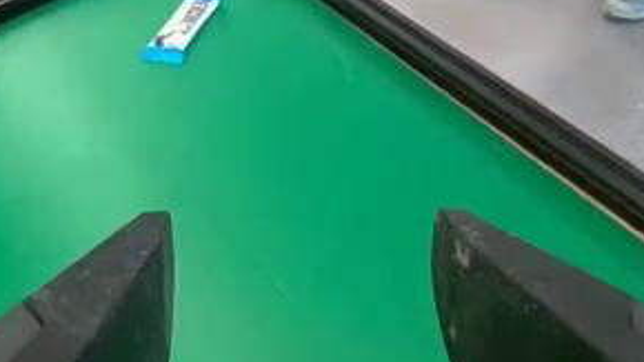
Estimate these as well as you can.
How distant is point x=149, y=314 from the candy seen at x=183, y=27? (Unit: metres)

0.509

Along the viewing direction, how far away is point x=236, y=138? (Unit: metres)

0.480

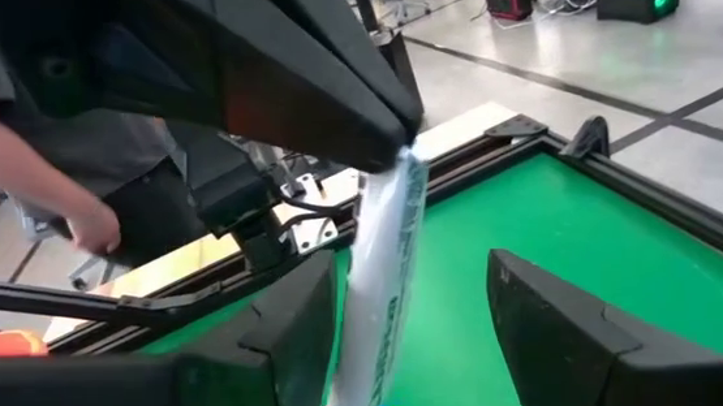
How distant is point x=683, y=310 from the white-and-blue candy packet seen at x=384, y=280? (Unit: metres)

0.321

Along the viewing direction, how far away is point x=683, y=310? (Unit: metres)

0.302

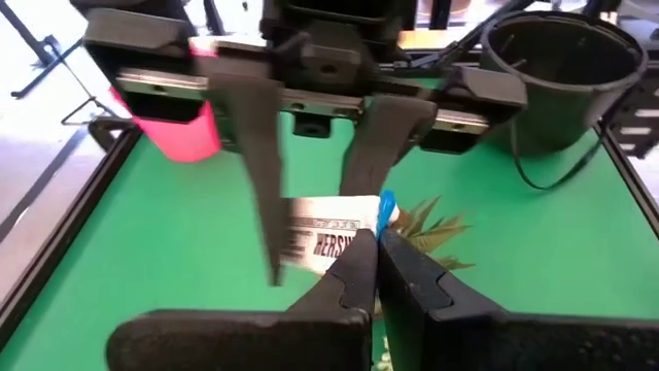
How distant is point x=382, y=119 from the white-and-blue candy packet seen at x=335, y=239? (Unit: metres)

0.053

Along the viewing direction, how far away is the white-and-blue candy packet seen at x=335, y=239? (Unit: metres)

0.120

